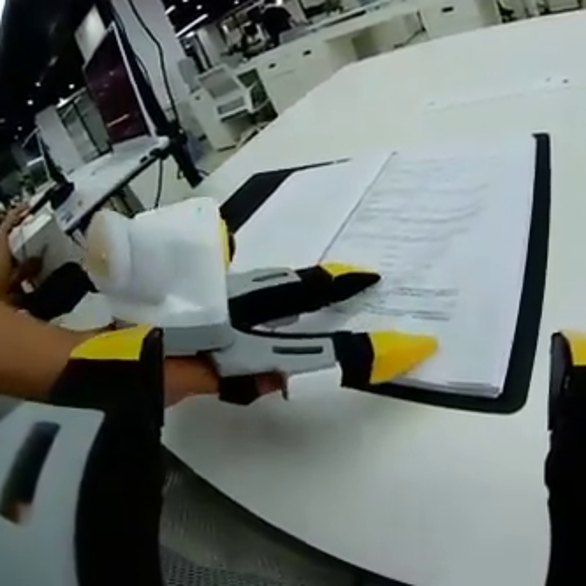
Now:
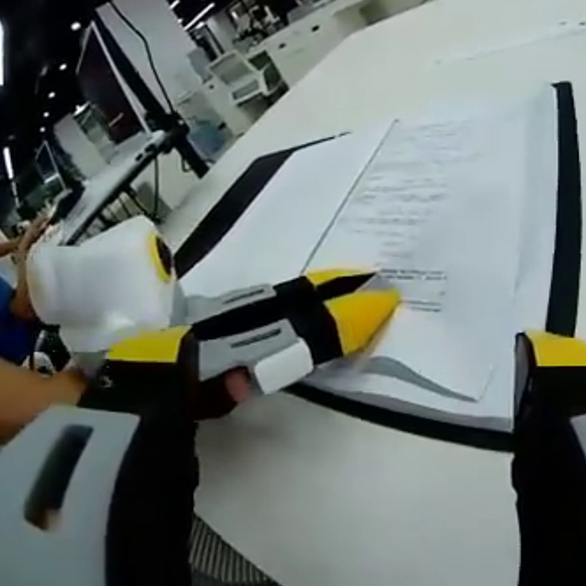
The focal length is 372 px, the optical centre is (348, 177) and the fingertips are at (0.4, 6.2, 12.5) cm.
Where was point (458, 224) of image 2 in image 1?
[447, 246]
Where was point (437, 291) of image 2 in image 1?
[431, 303]
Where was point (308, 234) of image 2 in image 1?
[314, 245]
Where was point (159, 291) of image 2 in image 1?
[223, 273]
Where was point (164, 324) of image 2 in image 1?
[225, 308]
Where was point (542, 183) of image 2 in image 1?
[518, 219]
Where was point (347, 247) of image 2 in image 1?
[352, 256]
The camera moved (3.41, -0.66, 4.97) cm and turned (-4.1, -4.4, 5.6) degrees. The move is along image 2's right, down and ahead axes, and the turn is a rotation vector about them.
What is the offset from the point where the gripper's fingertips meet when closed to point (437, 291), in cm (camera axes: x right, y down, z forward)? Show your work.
Match in image 1: (431, 303)
Lens distortion: small
Without the rotation = (431, 303) rotated by (4.1, 4.4, -5.6) degrees = (470, 266)
Shift in x = 470 - 437 = 33 px
Pixels from centre = 470 - 348 = 122 px
Depth = (focal length · move right - pixels from centre · move ahead) / shift = (372 · 3.41 - 122 · 4.97) / 33 = (1268.52 - 606.34) / 33 = 662.18 / 33 = 20.1 cm
Right of the camera ≈ 5.1 cm
Down from the camera ≈ 6.5 cm
Offset = (right, down, depth) - fingertips = (5.1, 6.5, 20.1) - (0.4, 6.2, 12.5) = (4.7, 0.3, 7.6) cm
Would the fingertips close on that exact spot? no
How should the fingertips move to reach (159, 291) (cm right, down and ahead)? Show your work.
Match in image 1: (223, 273)
Lens distortion: too large to triangulate
Depth ≈ 15.3 cm
Right of the camera ≈ -8.9 cm
Down from the camera ≈ 5.3 cm
Offset = (right, down, depth) - fingertips = (-8.9, 5.3, 15.3) - (0.4, 6.2, 12.5) = (-9.3, -0.9, 2.8) cm
Would the fingertips close on that exact spot? no
